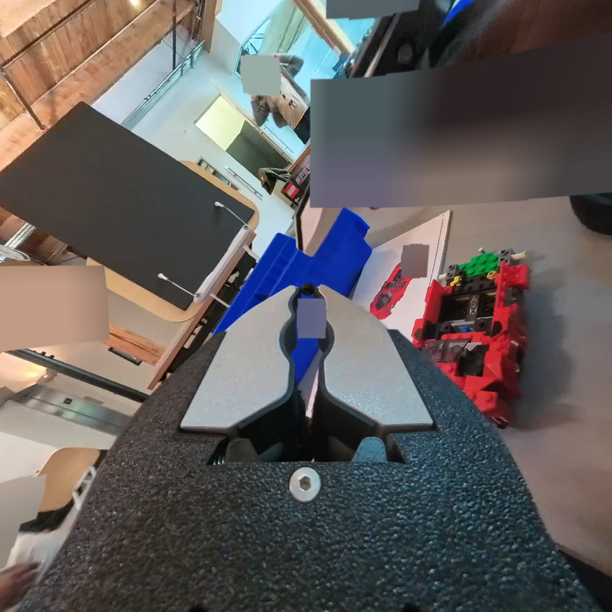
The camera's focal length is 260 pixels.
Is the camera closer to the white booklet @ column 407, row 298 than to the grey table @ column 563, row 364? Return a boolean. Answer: False
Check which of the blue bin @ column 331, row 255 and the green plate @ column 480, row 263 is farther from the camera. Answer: The blue bin.
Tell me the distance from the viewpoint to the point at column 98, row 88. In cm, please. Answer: 342.2 cm.
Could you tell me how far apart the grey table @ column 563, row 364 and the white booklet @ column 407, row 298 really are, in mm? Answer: 139 mm.
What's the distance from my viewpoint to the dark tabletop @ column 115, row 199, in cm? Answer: 54.5 cm.
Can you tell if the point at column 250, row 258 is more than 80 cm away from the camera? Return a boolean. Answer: True
